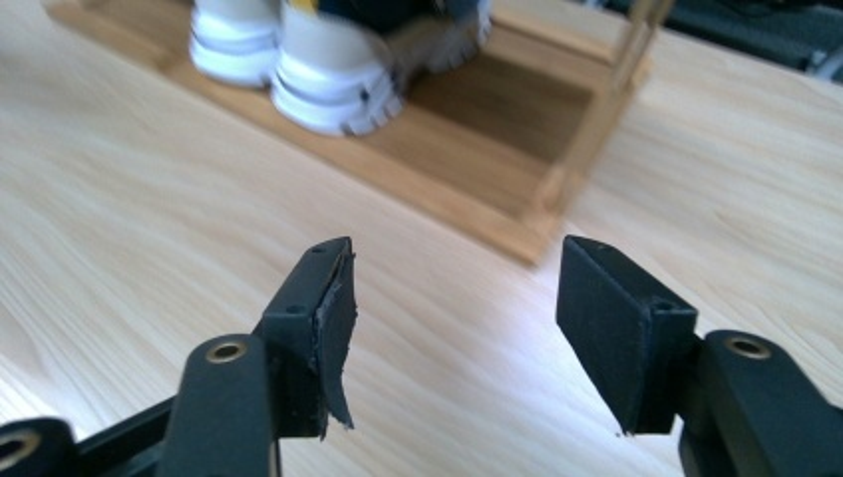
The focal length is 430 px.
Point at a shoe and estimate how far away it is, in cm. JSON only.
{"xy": [352, 58], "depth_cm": 26.9}
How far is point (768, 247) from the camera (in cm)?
25.6
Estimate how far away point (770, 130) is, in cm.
31.3
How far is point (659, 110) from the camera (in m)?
0.323
